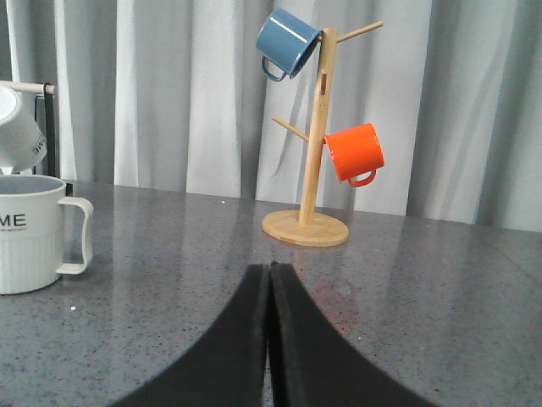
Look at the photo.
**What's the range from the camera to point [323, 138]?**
About 0.598 m.

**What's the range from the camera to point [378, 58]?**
About 0.700 m.

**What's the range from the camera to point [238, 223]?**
About 0.644 m.

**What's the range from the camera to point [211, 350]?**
About 0.072 m.

